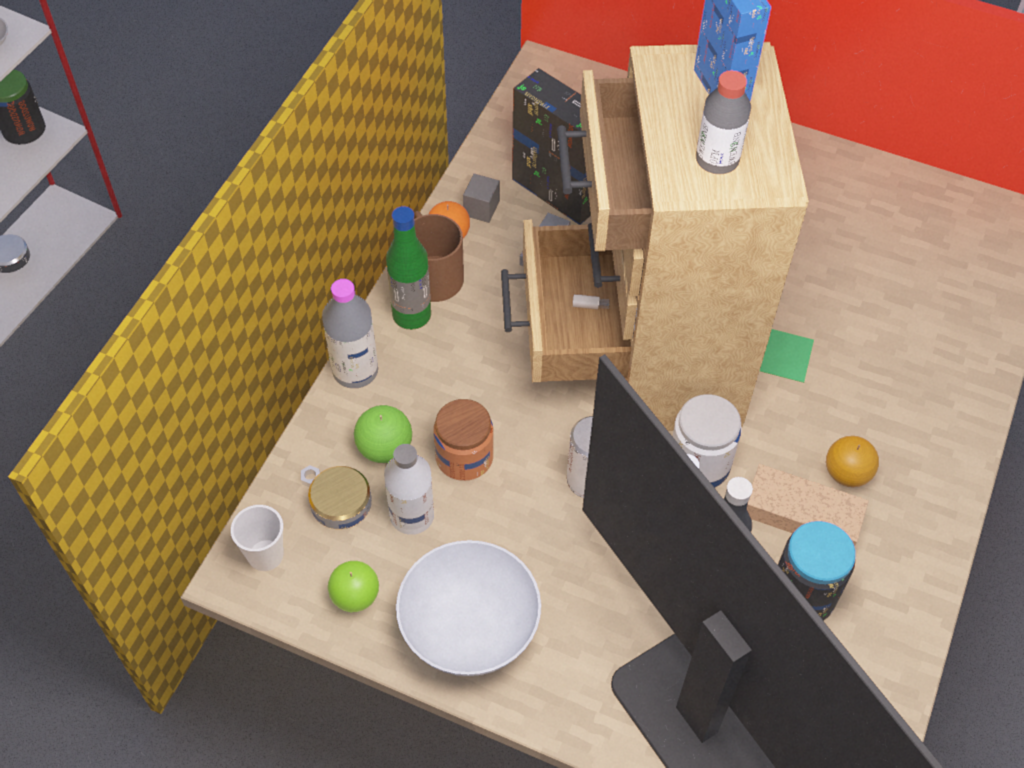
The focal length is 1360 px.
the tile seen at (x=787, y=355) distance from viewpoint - 203 centimeters
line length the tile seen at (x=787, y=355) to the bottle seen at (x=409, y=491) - 63 centimeters
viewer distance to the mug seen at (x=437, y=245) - 210 centimeters
